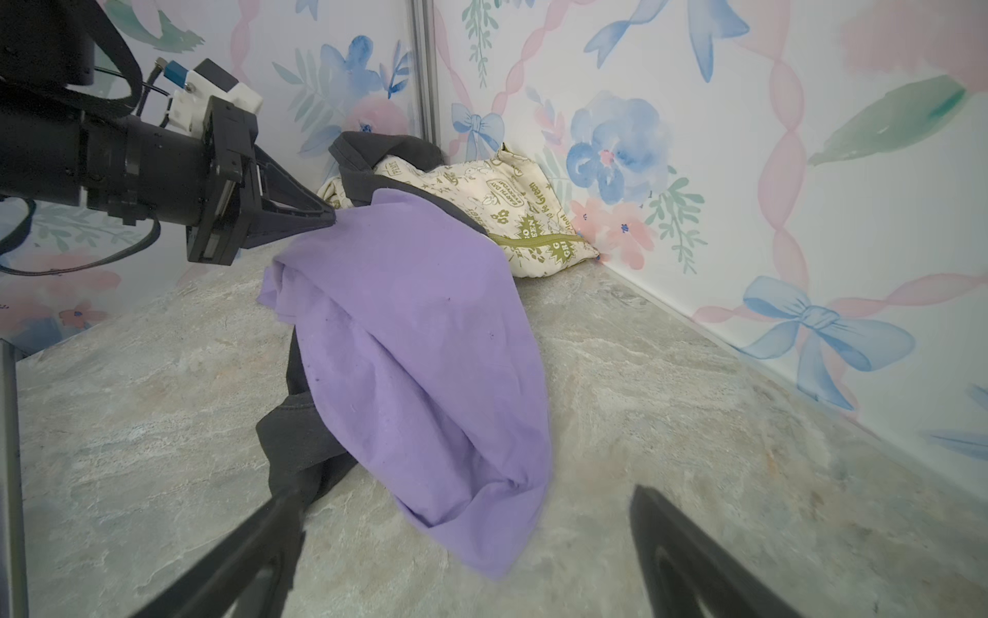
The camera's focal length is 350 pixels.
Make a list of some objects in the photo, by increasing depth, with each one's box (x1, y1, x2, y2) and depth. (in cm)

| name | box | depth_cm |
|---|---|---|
| dark gray cloth | [329, 131, 487, 235] | 50.7 |
| cream floral patterned cloth | [319, 148, 598, 277] | 55.7 |

